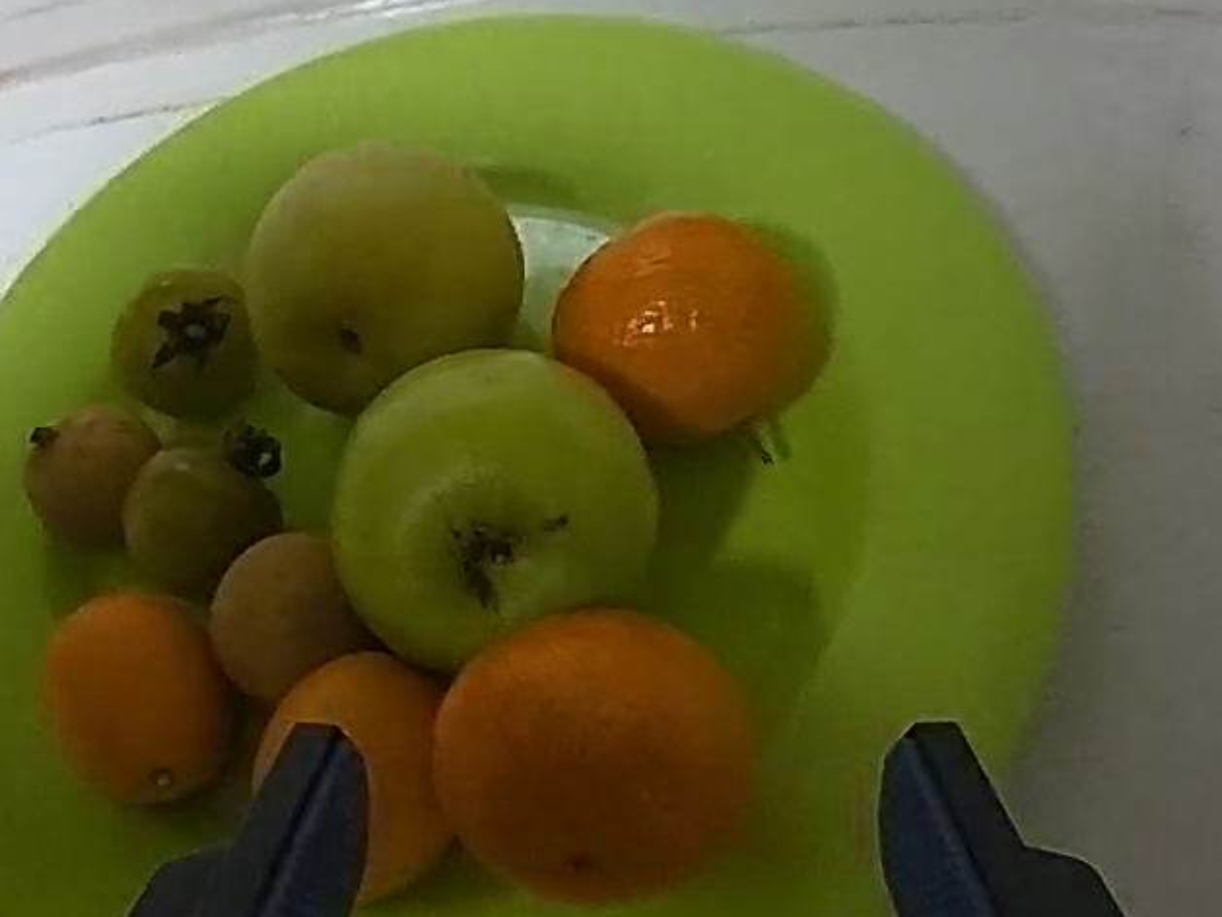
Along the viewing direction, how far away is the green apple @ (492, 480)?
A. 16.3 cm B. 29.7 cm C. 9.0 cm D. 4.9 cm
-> A
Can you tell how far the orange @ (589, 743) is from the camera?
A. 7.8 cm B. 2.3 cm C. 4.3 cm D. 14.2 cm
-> D
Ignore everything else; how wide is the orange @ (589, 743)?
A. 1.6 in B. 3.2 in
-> A
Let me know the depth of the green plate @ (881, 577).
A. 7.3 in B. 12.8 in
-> A
